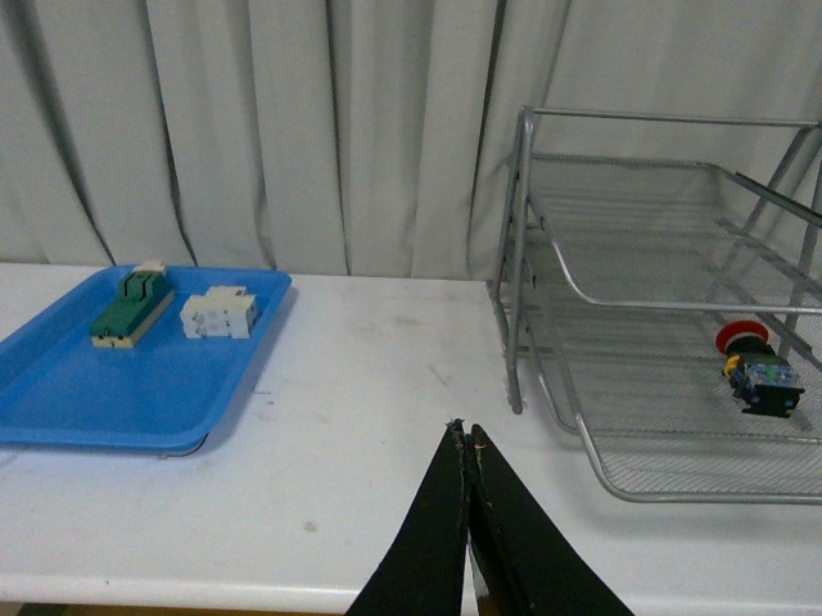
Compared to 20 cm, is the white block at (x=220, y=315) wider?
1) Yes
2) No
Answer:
2
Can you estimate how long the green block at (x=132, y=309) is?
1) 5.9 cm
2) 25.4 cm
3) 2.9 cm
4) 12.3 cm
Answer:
4
